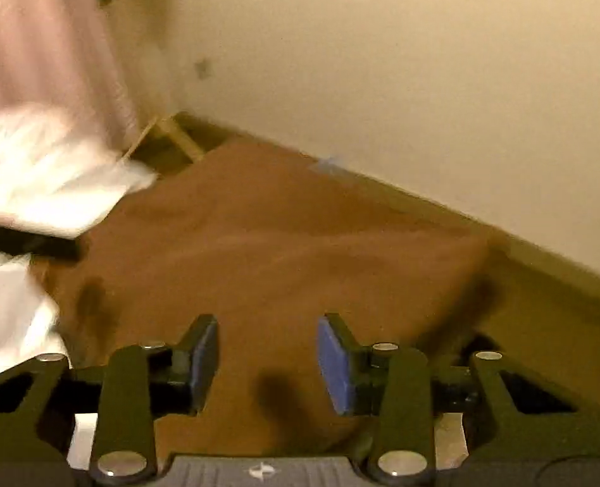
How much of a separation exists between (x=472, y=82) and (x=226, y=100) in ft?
3.852

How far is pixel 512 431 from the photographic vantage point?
0.213 feet

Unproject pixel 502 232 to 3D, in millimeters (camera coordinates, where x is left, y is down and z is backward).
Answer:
(-604, -28, -1330)

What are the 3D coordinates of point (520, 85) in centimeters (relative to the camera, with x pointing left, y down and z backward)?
(-55.3, -38.2, -104.7)

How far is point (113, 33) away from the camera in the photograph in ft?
5.971

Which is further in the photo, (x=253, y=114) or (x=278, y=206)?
(x=253, y=114)

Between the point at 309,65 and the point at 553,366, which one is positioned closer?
the point at 553,366

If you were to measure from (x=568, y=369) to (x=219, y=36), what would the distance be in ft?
5.538

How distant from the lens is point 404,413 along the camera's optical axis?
0.243ft

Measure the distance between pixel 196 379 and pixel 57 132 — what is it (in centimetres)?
99.1

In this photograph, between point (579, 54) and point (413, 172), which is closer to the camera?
point (579, 54)

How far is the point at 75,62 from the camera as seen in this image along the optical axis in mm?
1715

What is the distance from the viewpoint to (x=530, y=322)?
114.5cm

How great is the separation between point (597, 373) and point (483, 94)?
765 millimetres

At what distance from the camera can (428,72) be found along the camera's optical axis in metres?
1.223

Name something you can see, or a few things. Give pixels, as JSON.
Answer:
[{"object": "brown garment", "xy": [268, 232]}]

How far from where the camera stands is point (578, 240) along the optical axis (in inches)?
45.50

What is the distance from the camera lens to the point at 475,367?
3.50 inches
